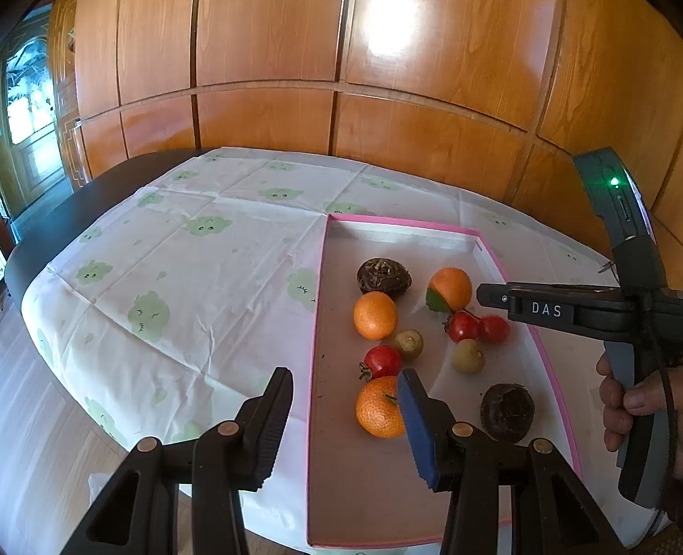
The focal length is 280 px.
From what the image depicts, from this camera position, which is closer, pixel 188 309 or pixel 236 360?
pixel 236 360

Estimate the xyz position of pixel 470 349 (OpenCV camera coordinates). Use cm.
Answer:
(9.8, 5.3, 19.3)

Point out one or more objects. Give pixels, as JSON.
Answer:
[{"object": "shallow pink-rimmed cardboard tray", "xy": [315, 393]}]

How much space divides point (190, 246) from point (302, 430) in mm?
250

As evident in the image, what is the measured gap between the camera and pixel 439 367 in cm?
20.7

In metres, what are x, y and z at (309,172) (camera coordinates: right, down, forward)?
(-0.057, -0.186, 0.474)

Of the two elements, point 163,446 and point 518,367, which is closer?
point 163,446

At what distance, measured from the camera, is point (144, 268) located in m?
0.269

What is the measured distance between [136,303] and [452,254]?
0.357 m

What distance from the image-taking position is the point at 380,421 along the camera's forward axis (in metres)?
0.145

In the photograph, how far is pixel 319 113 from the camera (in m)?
0.520

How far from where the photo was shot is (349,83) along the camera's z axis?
1.521ft

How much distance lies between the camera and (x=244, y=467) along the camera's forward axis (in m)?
0.060

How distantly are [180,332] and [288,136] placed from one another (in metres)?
0.511

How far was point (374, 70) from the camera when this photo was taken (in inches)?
16.93

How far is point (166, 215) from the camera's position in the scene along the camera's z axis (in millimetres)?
356

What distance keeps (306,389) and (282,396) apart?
99mm

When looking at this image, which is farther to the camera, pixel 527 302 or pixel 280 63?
pixel 280 63
